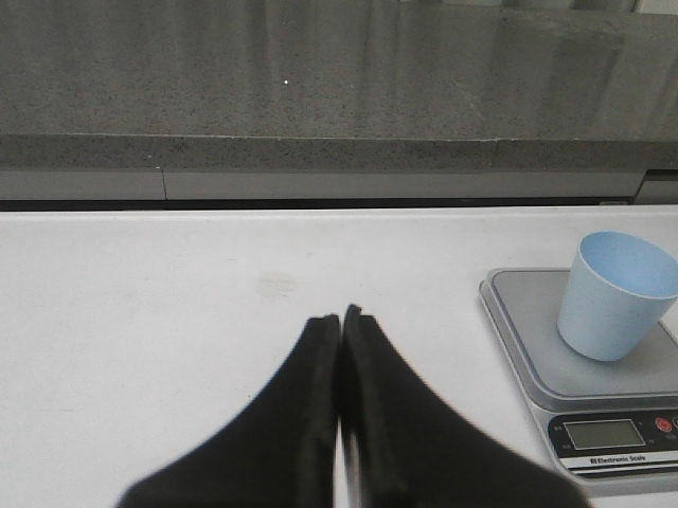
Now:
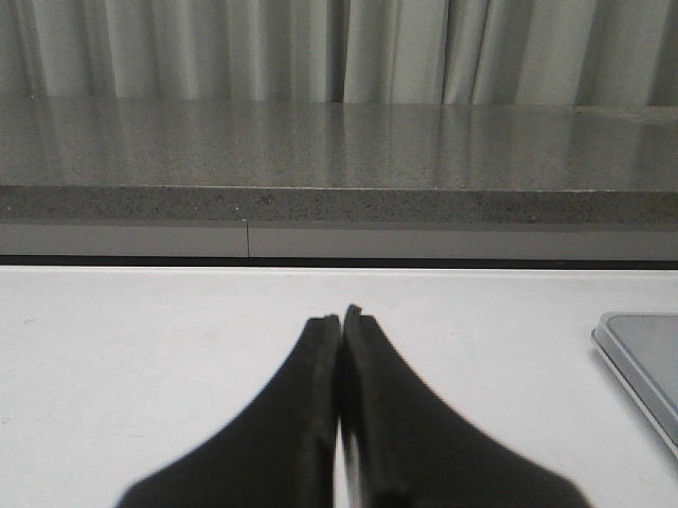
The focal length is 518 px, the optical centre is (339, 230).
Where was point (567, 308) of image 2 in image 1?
[464, 252]
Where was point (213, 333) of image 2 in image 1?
[134, 293]
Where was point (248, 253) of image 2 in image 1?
[164, 196]
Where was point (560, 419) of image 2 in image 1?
[442, 369]
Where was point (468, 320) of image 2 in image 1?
[376, 268]
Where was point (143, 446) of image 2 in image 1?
[74, 420]
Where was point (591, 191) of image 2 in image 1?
[496, 139]
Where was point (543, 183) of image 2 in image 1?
[454, 129]
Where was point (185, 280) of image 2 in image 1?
[102, 229]
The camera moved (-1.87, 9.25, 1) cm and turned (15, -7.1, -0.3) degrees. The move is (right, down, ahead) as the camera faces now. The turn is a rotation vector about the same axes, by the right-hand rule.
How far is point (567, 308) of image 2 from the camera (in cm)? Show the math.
Same point in image 1: (464, 252)
Lens distortion: small
Corrected for the turn = (464, 252) rotated by (-15, 7.1, 0.3) degrees = (542, 398)
Parallax in y = 398 − 308 = 90 px
Pixels from centre = 398 − 230 = 168 px
Depth = (focal length × move down − pixels from centre × move ahead) ÷ parallax = (518 × 9.25 − 168 × 1) ÷ 90 = (4791.5 − 168) ÷ 90 = 4623.5 ÷ 90 = 51.4 cm
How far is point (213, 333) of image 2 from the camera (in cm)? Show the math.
Same point in image 1: (134, 293)
Lens distortion: small
Corrected for the turn = (134, 293) rotated by (-15, 7.1, 0.3) degrees = (194, 432)
Parallax in y = 432 − 333 = 99 px
Pixels from centre = 432 − 230 = 202 px
Depth = (focal length × move down − pixels from centre × move ahead) ÷ parallax = (518 × 9.25 − 202 × 1) ÷ 99 = (4791.5 − 202) ÷ 99 = 4589.5 ÷ 99 = 46.4 cm
